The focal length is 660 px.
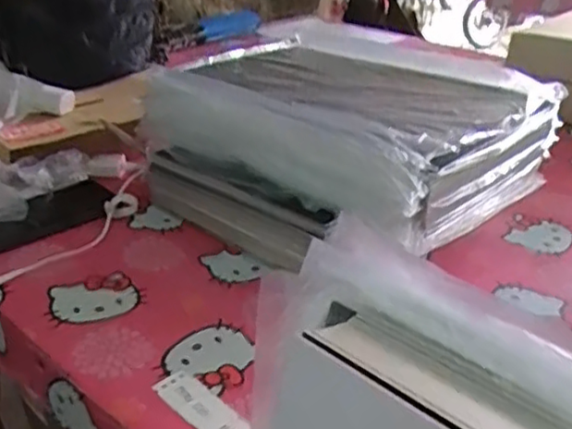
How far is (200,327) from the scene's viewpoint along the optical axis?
0.585 meters

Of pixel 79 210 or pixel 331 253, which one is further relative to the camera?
pixel 79 210

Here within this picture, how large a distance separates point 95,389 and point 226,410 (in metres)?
0.115

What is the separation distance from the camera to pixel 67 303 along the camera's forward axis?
60.5cm

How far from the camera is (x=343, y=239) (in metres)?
0.327

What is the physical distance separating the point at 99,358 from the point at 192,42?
979 mm

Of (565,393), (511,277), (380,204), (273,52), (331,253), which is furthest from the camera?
(273,52)

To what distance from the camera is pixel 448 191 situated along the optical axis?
60.5cm

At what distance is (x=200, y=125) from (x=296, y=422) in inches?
20.73

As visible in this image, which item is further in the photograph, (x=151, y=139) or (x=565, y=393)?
(x=151, y=139)

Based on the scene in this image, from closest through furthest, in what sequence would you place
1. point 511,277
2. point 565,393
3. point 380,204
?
point 565,393 < point 380,204 < point 511,277

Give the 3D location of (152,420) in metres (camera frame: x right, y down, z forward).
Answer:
(-0.101, 0.156, 0.501)

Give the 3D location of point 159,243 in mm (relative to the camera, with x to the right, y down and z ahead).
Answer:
(-138, 32, 718)

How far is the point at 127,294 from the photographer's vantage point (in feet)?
2.033

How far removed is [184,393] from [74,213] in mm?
312

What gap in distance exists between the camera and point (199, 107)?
0.781 m

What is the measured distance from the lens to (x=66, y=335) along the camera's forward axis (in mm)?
576

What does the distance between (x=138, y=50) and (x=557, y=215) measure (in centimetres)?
61.8

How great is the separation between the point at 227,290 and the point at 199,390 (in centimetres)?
13.0

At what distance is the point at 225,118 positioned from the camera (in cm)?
77.8

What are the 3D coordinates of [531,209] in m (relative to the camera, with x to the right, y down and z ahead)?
(0.293, -0.006, 0.796)

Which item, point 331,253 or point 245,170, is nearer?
point 331,253

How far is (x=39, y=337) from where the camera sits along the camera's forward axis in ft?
1.874
